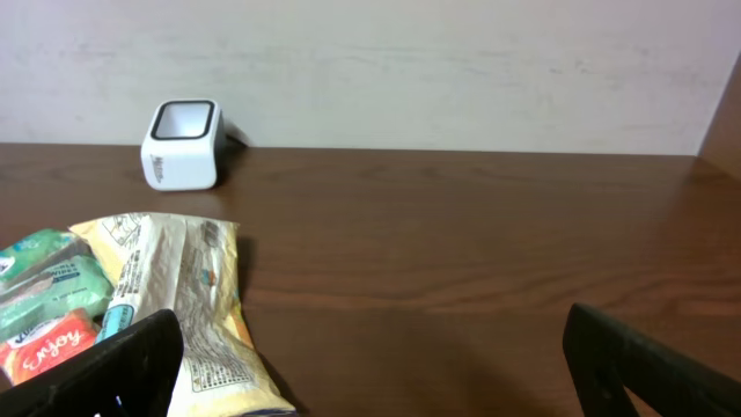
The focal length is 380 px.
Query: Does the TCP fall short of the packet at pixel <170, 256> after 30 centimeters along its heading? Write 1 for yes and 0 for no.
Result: 0
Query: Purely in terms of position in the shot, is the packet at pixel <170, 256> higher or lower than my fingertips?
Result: higher
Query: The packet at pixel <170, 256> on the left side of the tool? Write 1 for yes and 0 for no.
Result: 1
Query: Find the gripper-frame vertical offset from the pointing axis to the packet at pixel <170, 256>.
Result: down 7.2 centimeters
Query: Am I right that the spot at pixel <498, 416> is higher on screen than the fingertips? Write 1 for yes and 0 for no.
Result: 0
